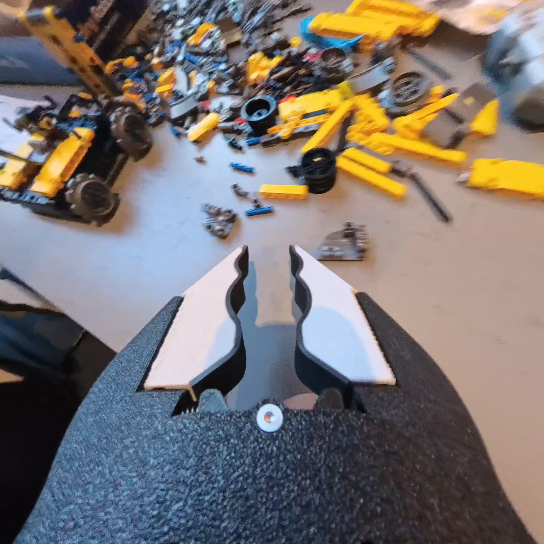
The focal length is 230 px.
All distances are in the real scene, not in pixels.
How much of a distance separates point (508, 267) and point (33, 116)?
0.38 meters

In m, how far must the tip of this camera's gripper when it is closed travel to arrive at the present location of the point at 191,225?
0.09

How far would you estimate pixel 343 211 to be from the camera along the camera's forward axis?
0.18 m

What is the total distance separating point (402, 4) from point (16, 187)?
408 mm

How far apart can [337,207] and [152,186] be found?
0.596 feet

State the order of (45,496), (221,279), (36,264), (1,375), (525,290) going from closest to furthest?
1. (45,496)
2. (221,279)
3. (525,290)
4. (1,375)
5. (36,264)

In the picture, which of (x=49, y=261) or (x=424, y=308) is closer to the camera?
(x=424, y=308)

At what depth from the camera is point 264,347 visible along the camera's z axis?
158 millimetres

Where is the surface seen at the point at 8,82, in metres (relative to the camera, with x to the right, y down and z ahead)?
(-0.403, -0.290, 0.350)

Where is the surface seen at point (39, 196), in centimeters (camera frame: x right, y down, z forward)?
(-21.0, -6.8, 20.6)

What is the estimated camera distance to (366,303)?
91 mm

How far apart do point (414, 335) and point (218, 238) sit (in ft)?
0.53

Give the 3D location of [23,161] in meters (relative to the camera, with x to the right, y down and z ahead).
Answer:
(-0.217, -0.096, 0.199)

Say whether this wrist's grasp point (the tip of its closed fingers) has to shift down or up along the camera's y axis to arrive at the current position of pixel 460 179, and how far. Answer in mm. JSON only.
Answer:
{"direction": "up", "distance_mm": 55}

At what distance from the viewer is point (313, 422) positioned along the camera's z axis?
0.05 meters

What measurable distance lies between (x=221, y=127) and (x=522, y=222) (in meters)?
0.26

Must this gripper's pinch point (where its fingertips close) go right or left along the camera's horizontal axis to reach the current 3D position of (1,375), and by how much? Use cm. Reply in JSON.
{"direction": "left", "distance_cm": 23.0}

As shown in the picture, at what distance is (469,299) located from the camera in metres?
0.15

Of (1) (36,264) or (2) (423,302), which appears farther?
(1) (36,264)

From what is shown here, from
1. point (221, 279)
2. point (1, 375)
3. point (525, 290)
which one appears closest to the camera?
point (221, 279)

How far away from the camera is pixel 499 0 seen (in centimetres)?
22.6

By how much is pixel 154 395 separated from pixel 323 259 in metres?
0.14

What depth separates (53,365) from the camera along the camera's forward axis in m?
0.28

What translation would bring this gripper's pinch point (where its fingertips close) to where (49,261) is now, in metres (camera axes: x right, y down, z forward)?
(-0.214, 0.004, 0.067)

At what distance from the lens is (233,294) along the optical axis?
9.7cm

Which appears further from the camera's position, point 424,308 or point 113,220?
point 113,220

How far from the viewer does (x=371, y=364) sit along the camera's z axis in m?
0.07
